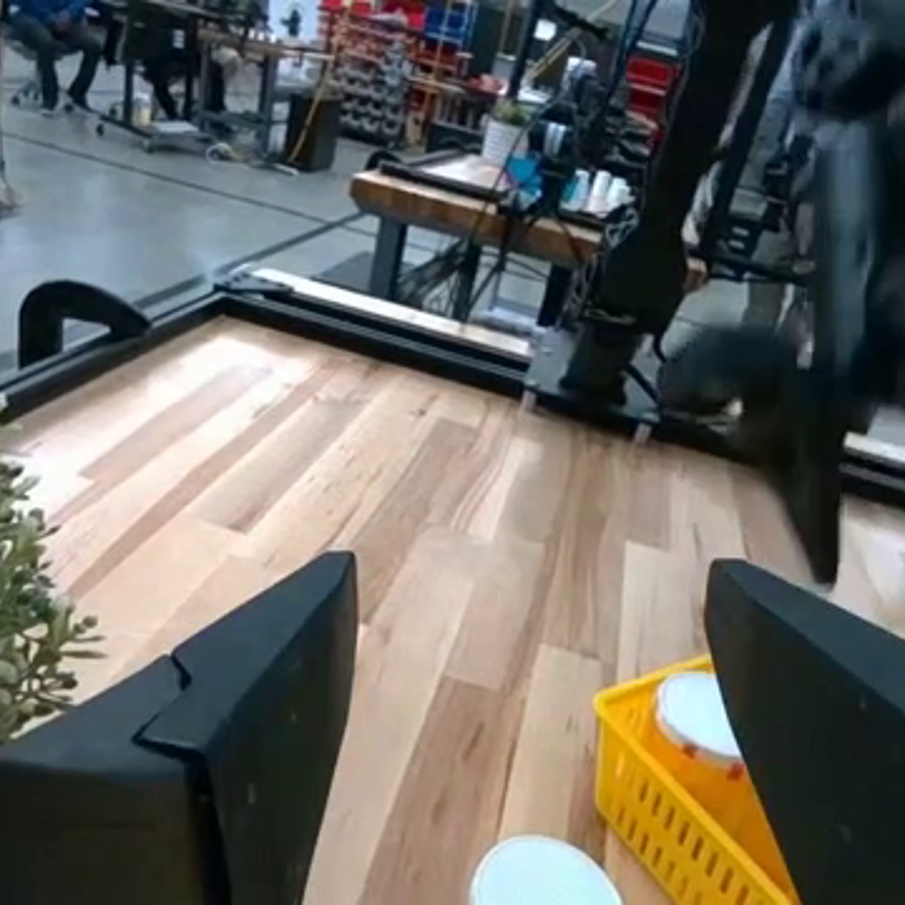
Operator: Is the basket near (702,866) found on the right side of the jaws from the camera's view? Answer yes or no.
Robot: yes
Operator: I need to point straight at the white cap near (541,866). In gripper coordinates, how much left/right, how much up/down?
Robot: right 1 centimetre; down 14 centimetres
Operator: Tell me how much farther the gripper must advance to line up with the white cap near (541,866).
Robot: 9 centimetres
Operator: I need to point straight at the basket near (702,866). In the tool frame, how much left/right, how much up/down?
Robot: right 7 centimetres, down 18 centimetres
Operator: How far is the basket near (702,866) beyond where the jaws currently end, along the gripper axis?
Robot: 13 centimetres
